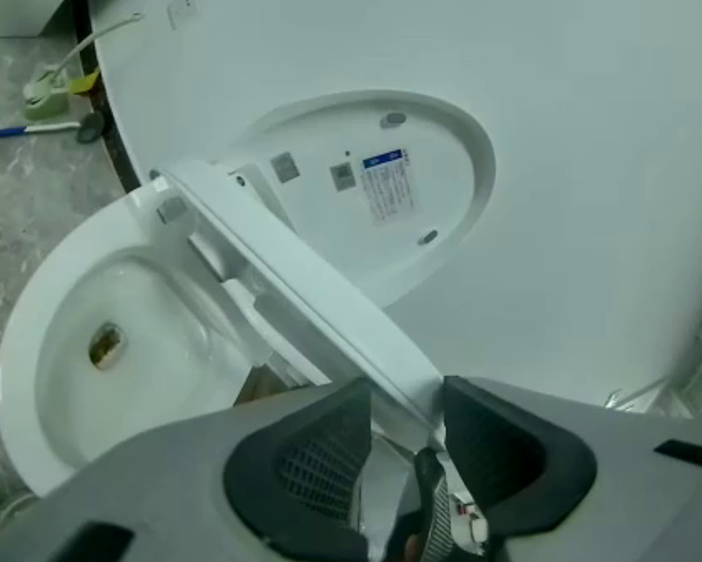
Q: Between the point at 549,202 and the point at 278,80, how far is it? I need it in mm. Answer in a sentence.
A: distance from the point at 278,80 to the point at 549,202 is roughly 669 millimeters
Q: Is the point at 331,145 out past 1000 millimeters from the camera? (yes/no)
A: no
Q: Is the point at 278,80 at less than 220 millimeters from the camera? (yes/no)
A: no
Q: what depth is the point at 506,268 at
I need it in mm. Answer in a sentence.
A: The estimated depth of the point at 506,268 from the camera is 592 millimeters.
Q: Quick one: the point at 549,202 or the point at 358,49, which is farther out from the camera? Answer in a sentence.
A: Measured from the camera, the farther of the point at 358,49 and the point at 549,202 is the point at 549,202.
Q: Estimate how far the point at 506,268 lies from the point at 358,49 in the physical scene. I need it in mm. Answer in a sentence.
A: Measured point to point, the point at 358,49 and the point at 506,268 are 628 millimeters apart.
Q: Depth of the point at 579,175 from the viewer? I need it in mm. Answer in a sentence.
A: The point at 579,175 is at a depth of 426 millimeters.
